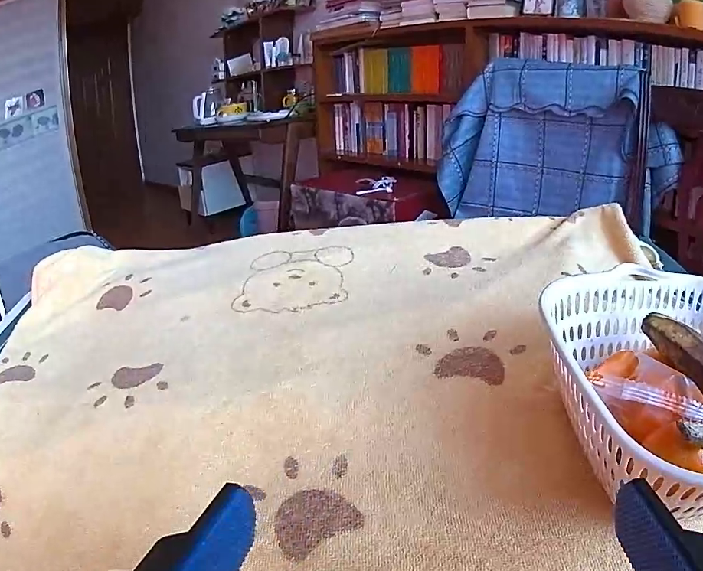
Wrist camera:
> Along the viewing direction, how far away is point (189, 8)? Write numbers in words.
Three hundred twenty-four centimetres
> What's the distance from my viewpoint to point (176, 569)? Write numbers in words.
Seven centimetres
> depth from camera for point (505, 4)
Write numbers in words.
One hundred seventeen centimetres
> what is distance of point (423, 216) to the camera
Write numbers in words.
One hundred forty-six centimetres
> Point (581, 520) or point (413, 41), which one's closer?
Point (581, 520)
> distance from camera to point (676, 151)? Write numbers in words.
Eighty-six centimetres
